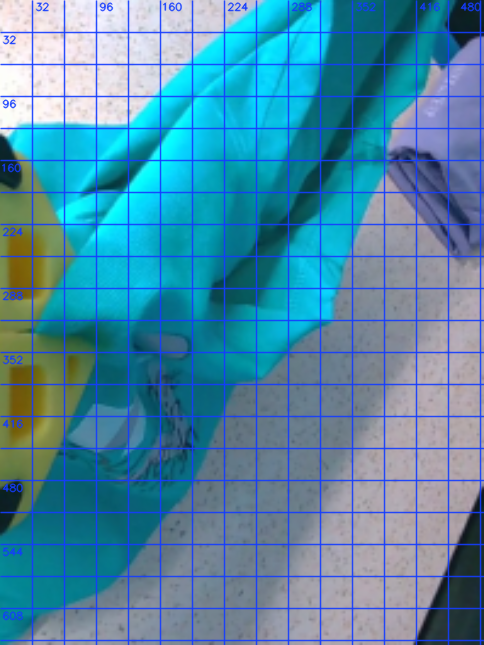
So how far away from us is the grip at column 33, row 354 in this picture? approx. 2.6 inches
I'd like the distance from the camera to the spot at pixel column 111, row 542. approx. 11.6 inches
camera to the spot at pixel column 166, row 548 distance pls approx. 13.5 inches
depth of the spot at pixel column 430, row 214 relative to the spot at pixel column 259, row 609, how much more approx. 5.9 inches
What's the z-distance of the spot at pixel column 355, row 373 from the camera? approx. 17.6 inches
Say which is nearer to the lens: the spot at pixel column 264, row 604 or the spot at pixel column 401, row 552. the spot at pixel column 264, row 604
